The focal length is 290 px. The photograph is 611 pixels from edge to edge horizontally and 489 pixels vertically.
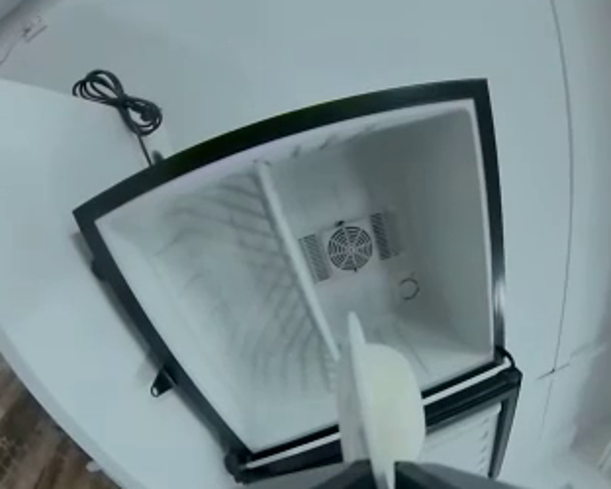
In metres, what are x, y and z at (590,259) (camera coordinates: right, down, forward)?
(1.418, -0.006, 1.073)

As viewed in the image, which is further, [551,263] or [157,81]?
[551,263]

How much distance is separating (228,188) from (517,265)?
3.884ft

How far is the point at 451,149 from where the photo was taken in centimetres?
34.5

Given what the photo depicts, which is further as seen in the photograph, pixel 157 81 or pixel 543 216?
pixel 543 216

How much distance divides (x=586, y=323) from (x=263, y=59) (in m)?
1.96

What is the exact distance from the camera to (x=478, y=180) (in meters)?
0.31

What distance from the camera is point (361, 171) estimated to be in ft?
1.65

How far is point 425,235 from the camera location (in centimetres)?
49.4

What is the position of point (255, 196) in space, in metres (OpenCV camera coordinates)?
(-0.081, -0.078, 0.502)

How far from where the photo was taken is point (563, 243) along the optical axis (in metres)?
1.05

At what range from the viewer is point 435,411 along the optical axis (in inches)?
13.43

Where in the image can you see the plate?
(384, 403)

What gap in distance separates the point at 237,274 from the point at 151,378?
23.4cm

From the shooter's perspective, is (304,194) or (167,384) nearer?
(167,384)

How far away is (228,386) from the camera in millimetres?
404

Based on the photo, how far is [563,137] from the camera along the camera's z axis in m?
0.93

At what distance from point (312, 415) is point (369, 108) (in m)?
0.41
